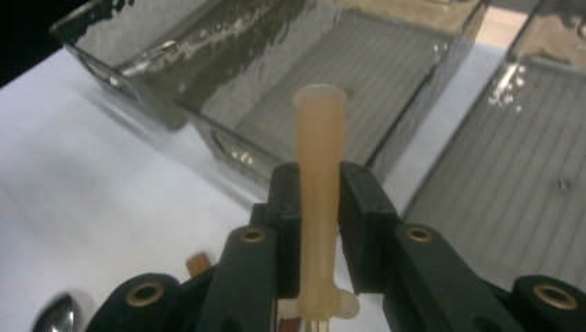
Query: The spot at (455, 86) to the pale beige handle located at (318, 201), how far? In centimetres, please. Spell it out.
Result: Twenty-six centimetres.
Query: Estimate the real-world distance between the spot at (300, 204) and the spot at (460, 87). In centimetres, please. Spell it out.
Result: Twenty-seven centimetres.
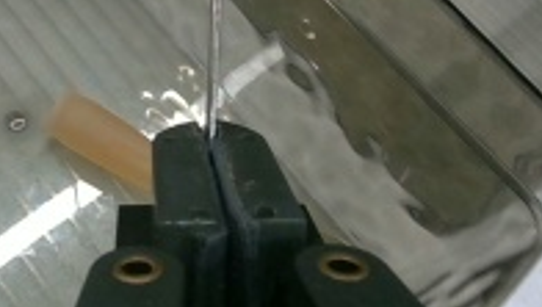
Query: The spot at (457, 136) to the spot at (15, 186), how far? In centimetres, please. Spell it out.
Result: Fourteen centimetres.
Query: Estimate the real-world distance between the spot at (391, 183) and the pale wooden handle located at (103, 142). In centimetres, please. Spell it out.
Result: Ten centimetres.
